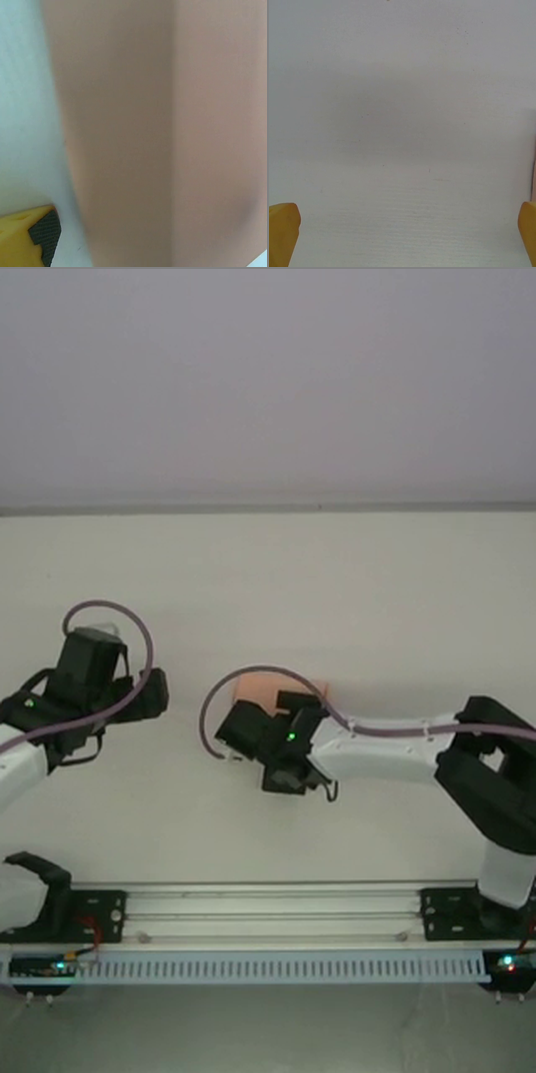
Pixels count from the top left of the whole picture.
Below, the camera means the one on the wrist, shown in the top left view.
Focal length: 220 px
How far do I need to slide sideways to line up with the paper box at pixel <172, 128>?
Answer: Right 4 millimeters.
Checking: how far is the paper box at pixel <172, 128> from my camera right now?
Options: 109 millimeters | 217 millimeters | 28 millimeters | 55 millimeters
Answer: 109 millimeters
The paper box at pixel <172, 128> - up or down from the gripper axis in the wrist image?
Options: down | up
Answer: up
